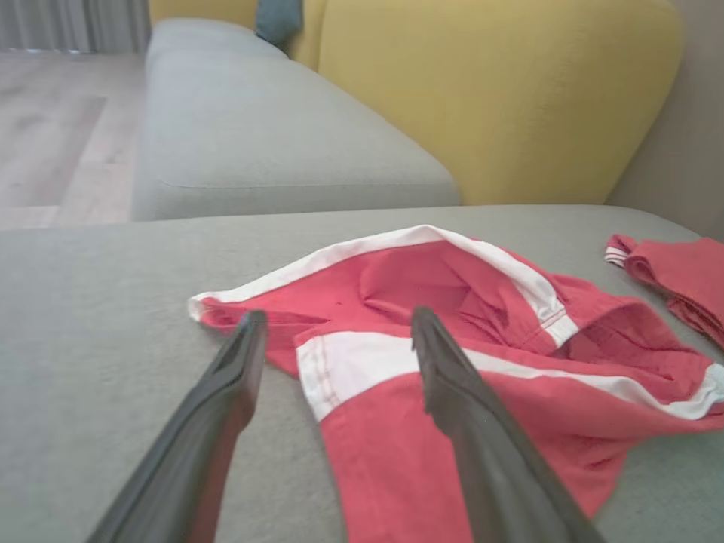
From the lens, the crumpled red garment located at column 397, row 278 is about 281 mm away.
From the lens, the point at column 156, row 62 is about 1157 mm away.
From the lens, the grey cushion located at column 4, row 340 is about 211 mm away.
